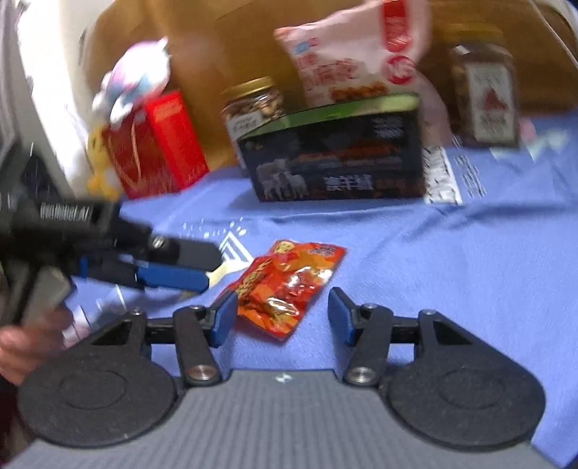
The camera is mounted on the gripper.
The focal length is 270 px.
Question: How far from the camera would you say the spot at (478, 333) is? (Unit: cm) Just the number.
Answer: 10.4

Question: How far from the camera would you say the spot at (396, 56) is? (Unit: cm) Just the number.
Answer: 27.1

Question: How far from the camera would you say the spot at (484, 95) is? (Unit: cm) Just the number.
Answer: 22.7

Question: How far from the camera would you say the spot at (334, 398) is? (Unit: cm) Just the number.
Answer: 4.8

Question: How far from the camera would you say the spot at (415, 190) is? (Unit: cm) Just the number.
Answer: 22.7

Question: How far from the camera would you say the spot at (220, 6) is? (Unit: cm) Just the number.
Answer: 36.2

